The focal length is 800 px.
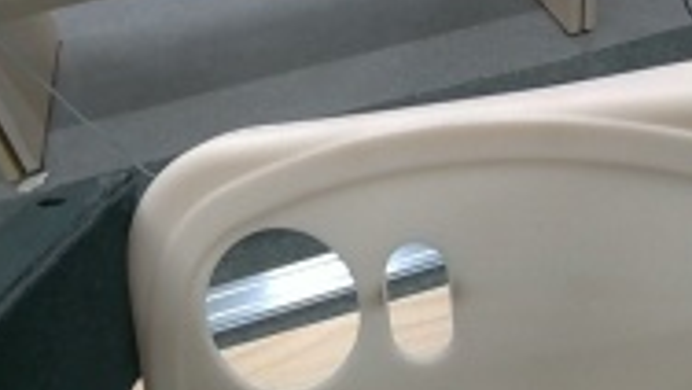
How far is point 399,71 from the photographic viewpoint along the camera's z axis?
1.715 m

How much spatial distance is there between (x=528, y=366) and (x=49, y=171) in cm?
168.3

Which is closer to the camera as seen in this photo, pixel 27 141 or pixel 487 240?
pixel 487 240

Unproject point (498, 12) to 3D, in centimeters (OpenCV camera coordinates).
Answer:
(35.9, -42.6, 182.8)

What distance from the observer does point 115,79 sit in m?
1.883

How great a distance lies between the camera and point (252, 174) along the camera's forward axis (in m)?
0.087

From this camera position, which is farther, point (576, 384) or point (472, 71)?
point (472, 71)

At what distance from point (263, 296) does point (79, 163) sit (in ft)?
2.417

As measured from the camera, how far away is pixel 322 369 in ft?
1.277

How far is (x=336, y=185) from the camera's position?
0.086 meters

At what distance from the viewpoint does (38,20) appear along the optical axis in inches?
75.07

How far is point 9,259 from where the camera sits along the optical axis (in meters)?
0.079

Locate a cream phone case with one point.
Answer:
(509, 325)

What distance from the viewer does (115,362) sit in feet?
0.297

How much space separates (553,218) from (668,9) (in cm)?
182.1

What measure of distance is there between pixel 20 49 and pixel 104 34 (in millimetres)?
353

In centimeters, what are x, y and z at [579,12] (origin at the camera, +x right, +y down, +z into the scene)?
(50.7, -39.4, 167.8)
